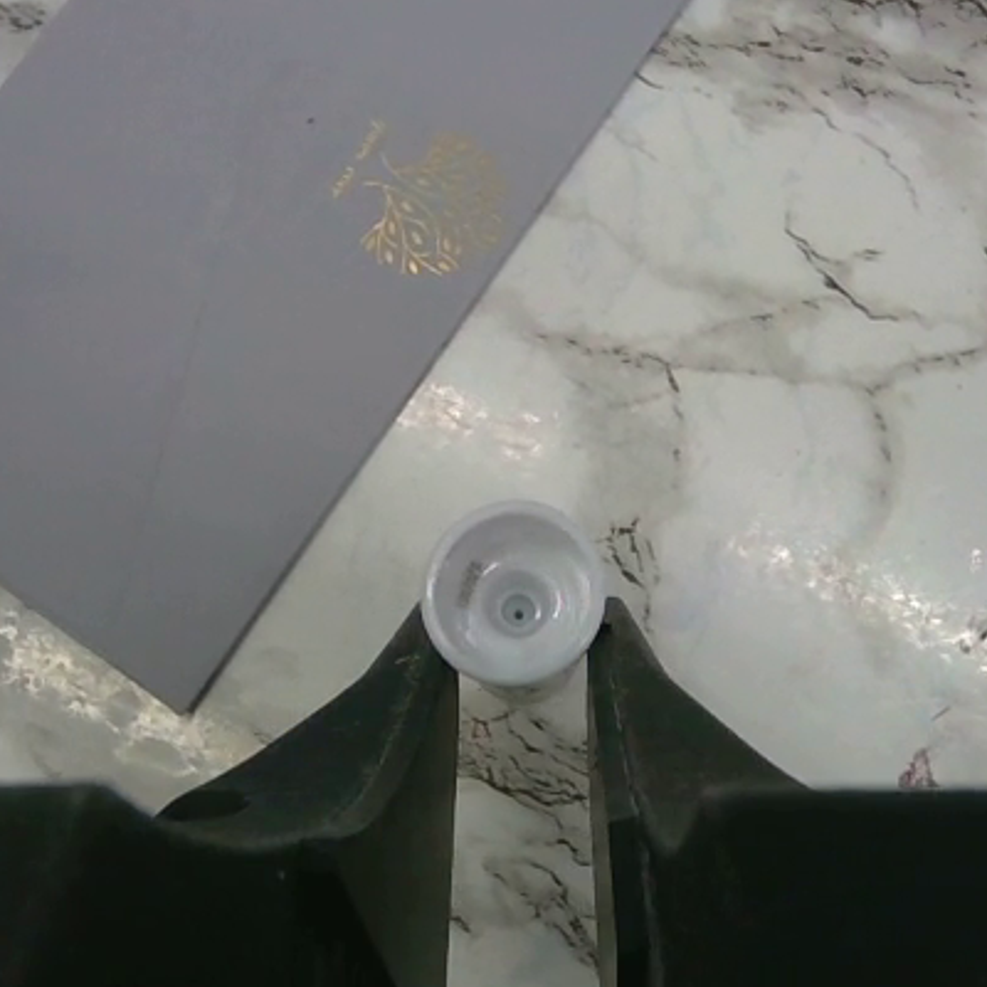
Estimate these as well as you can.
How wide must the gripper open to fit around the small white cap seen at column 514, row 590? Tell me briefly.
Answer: I'd estimate 1.9 cm.
